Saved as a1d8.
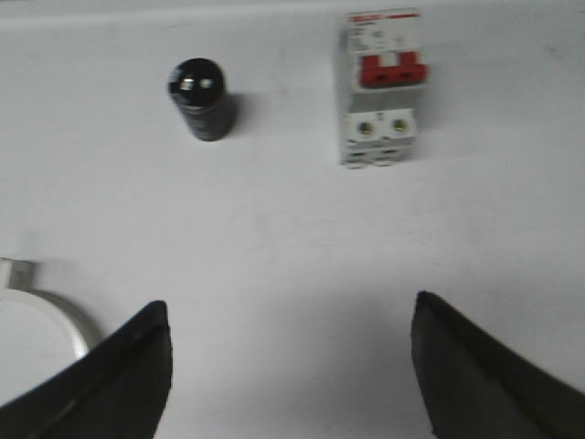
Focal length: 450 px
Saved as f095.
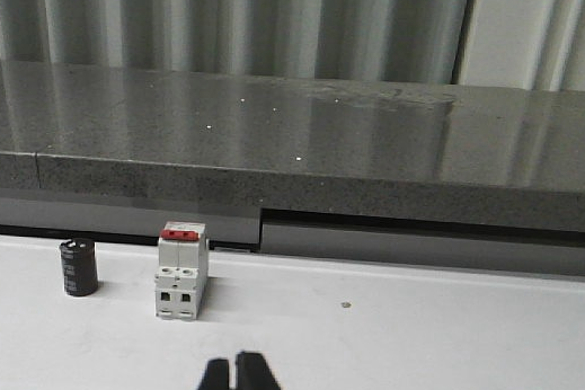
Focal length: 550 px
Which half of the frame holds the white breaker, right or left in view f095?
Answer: left
